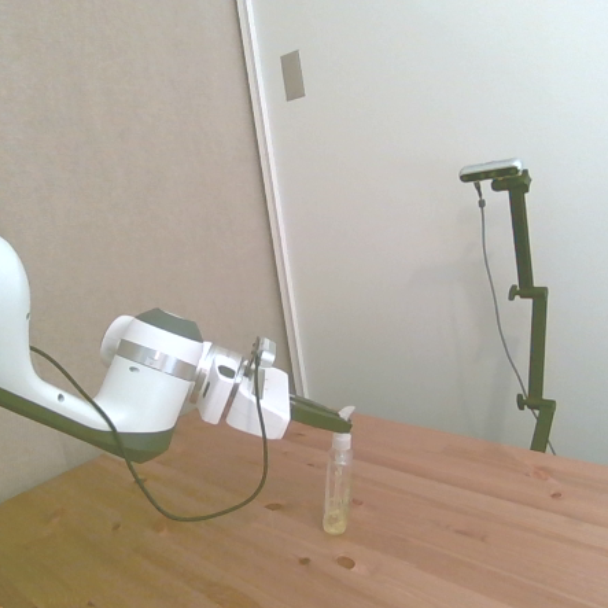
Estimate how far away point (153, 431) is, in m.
0.612
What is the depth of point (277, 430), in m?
0.671
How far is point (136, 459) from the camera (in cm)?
61.1
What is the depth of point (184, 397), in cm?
64.6
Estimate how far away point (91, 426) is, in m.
0.572
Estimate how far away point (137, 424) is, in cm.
60.2
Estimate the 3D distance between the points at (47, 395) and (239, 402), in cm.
21.8
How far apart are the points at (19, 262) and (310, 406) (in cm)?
41.3
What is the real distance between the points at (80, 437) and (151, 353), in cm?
11.4
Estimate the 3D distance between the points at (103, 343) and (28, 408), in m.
0.186
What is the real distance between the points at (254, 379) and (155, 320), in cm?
19.1
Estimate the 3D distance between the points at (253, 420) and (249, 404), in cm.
2.1
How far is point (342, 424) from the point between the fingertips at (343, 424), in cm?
1.0
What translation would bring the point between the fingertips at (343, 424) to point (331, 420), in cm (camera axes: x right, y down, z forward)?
-1.8, -0.9, -1.5
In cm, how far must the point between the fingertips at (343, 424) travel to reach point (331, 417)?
2.8
